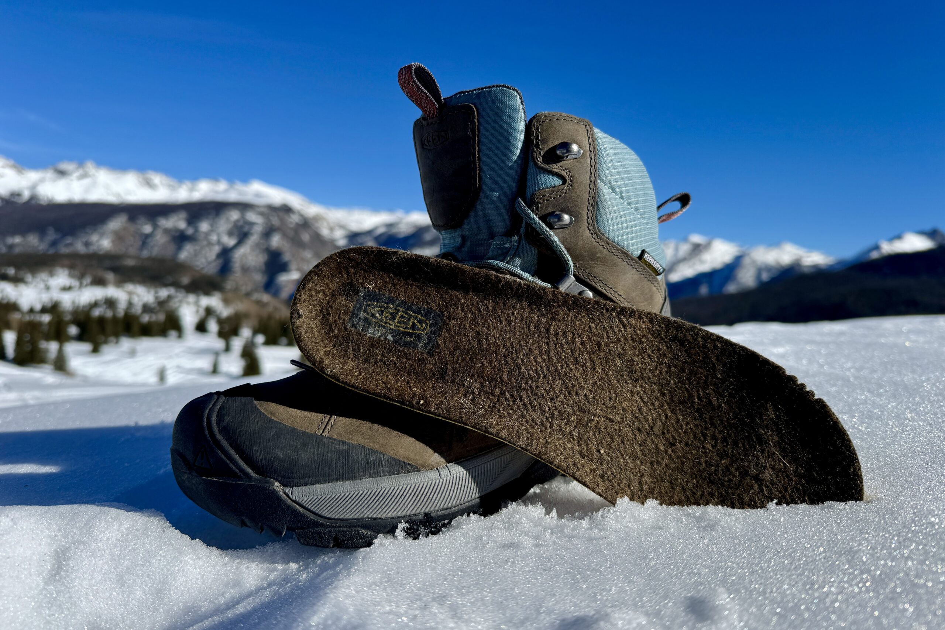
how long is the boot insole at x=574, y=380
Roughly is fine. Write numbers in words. two hundred sixty-one millimetres
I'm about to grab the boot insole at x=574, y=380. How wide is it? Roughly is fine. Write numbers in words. seventy-four millimetres
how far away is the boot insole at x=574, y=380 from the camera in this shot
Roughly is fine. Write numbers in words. two hundred eighty-four millimetres
